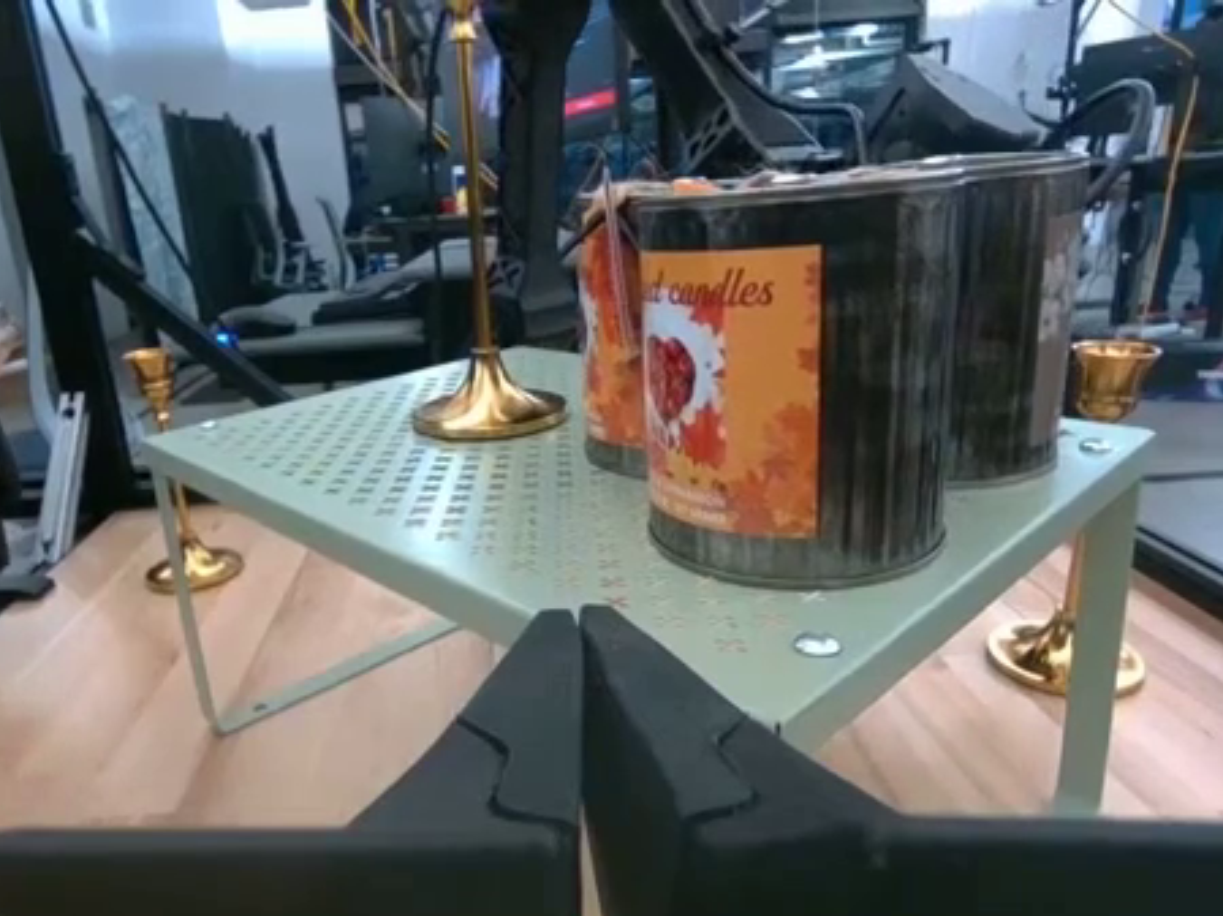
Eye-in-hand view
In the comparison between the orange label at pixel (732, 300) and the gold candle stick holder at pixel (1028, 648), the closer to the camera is the orange label.
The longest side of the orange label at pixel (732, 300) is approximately 0.057 m.
